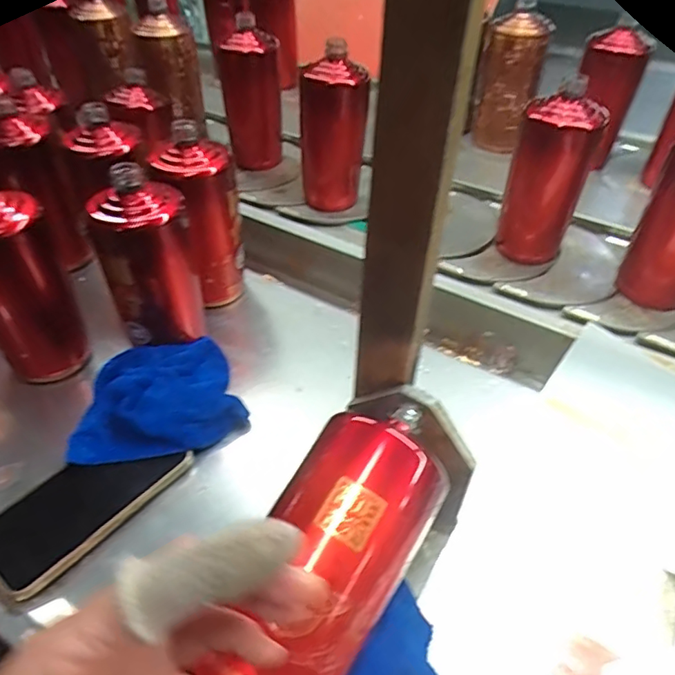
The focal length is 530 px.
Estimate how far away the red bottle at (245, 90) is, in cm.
72.9
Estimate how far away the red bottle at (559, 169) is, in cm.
57.8
